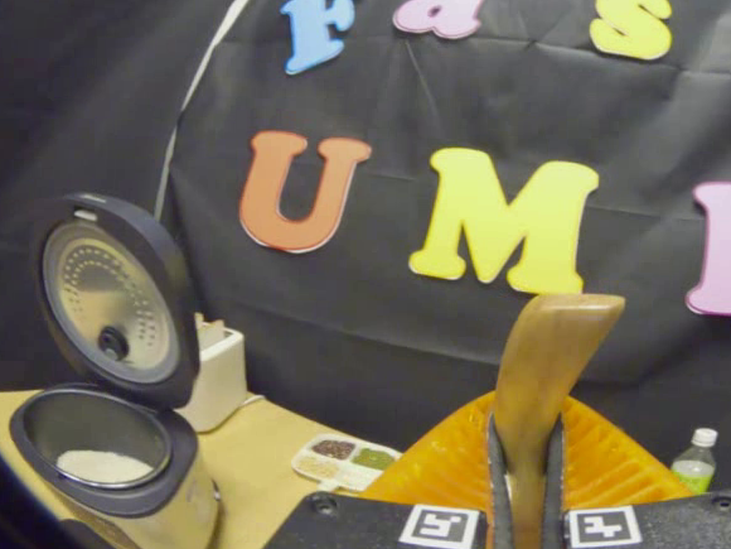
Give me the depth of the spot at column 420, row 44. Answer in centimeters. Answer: Looks like 86.8cm.
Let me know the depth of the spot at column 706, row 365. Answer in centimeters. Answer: Estimated at 54.4cm.
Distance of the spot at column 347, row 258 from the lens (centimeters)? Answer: Depth: 90.2cm.
